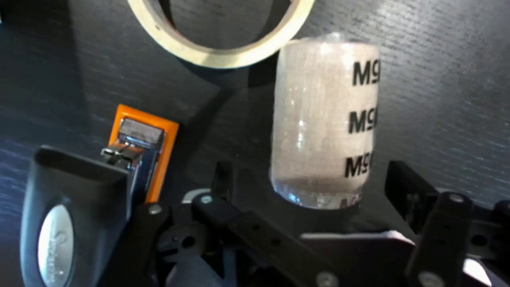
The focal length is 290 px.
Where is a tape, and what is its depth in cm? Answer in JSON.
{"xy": [221, 57], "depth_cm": 14.5}
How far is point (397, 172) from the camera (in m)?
0.15
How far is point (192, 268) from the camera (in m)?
0.20
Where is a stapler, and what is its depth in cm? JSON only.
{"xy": [92, 207], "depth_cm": 10.1}
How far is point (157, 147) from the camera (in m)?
0.16
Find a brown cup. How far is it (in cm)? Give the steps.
Position in the image: (324, 123)
Edges: (273, 117), (377, 124)
Size in the image = √((377 − 273)² + (124 − 117)²) = 104 px
Actual size ≈ 5.0 cm
Distance = focal length × actual size ÷ size in the image = 290 × 5.0 ÷ 104 = 13.9 cm
